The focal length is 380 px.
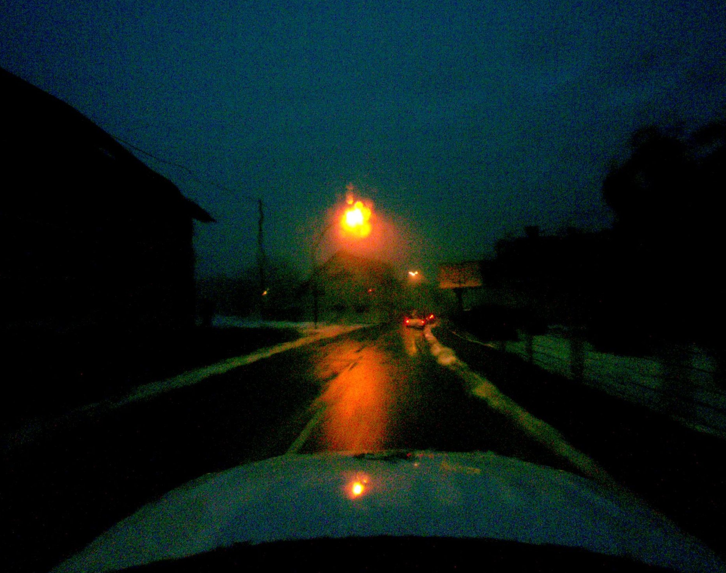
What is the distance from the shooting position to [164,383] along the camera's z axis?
7.70m

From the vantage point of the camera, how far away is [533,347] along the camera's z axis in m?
9.27

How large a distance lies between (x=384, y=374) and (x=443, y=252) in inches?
694

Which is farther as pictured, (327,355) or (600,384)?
(327,355)

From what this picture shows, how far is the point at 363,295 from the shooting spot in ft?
168

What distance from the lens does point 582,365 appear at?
689 cm

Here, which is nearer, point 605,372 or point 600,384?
point 600,384

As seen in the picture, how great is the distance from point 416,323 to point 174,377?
29.2m

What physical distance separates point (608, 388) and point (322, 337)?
16.4 m

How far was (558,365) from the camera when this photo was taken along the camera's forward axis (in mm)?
8109

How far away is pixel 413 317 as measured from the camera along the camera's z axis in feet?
118

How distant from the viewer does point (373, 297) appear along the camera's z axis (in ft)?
168

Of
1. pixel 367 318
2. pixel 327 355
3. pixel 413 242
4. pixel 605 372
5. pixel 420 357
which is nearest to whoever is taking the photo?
pixel 605 372

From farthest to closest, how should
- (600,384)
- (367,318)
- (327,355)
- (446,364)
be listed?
1. (367,318)
2. (327,355)
3. (446,364)
4. (600,384)

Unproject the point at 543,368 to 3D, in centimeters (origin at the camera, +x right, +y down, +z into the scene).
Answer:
(418, 188, 855)

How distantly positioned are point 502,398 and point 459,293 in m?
19.5

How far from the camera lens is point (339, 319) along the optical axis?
52.3 m

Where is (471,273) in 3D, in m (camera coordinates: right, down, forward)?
(7.08, -0.87, 24.63)

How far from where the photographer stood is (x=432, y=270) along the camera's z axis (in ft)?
83.2

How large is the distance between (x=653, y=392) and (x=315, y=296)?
4931 centimetres

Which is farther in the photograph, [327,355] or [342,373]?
[327,355]

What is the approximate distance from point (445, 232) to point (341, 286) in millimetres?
28705

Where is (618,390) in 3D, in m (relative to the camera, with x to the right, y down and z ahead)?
(4.10, 1.64, 5.86)
